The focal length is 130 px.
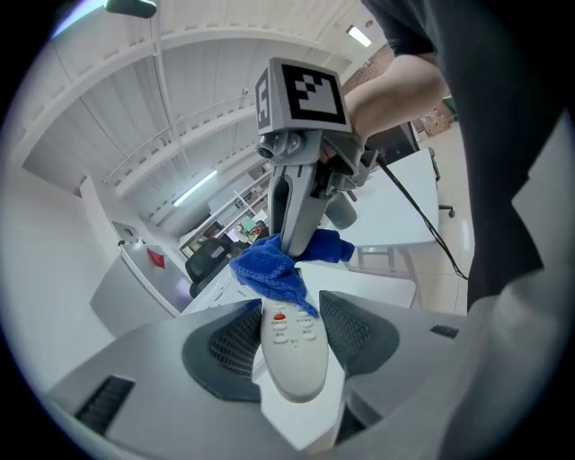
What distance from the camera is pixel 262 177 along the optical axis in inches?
141.75

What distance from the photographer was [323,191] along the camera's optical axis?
0.122 metres

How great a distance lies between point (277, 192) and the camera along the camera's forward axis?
0.567ft

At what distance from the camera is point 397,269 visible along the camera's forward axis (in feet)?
1.269

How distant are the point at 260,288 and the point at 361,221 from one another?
0.625m

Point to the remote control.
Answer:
(292,365)

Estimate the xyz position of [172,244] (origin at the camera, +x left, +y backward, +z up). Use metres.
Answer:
(2.632, -2.512, -0.389)

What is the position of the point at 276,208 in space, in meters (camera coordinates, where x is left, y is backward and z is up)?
(0.017, -0.179, 0.025)

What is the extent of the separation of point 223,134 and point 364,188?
2.890 metres

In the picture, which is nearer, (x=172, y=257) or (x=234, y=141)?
(x=172, y=257)

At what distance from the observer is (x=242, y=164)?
11.851 feet

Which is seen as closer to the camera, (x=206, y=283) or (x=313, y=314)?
(x=313, y=314)

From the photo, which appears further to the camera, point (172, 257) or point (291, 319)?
point (172, 257)

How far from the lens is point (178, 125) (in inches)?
52.69

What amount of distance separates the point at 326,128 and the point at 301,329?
0.149m

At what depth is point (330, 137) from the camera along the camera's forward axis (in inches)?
3.82

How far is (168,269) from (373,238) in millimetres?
1243

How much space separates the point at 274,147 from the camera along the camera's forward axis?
0.435 feet
